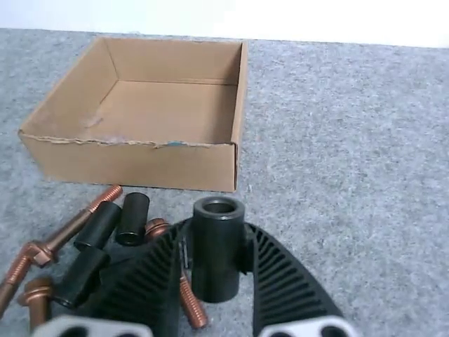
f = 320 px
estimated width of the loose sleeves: 0.017 m.
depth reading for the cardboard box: 0.225 m.
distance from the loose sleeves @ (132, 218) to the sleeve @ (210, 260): 0.112 m.
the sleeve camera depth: 0.117 m.
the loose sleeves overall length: 0.037 m.
